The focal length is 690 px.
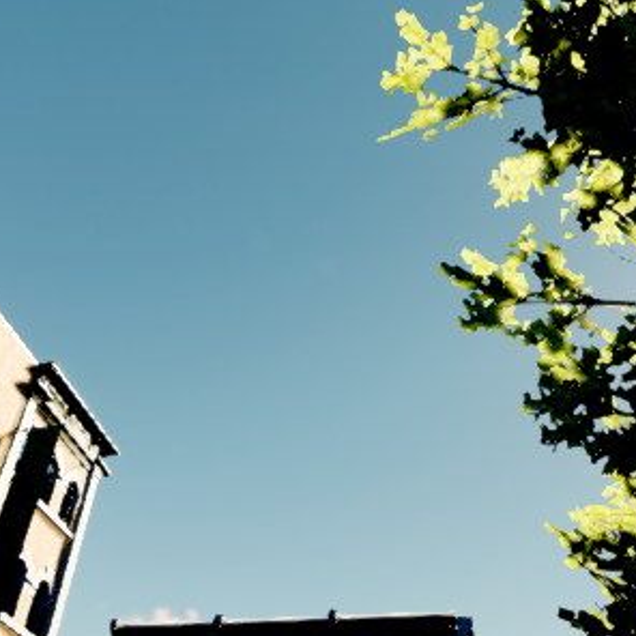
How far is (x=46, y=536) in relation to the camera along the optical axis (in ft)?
46.2

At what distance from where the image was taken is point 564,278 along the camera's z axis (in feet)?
21.0

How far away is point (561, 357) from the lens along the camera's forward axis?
19.6 ft

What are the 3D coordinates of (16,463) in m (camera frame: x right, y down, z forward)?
(-6.45, 3.12, 13.76)

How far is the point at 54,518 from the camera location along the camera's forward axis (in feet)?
47.1

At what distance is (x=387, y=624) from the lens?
27.1 meters

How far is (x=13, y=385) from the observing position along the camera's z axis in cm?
1377

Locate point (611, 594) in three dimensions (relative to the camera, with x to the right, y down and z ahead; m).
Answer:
(6.16, 5.98, 15.06)

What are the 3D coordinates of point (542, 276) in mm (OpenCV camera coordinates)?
(1952, -333, 6455)

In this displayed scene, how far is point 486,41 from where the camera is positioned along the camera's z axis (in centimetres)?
733

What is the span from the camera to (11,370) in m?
13.8

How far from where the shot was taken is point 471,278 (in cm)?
673
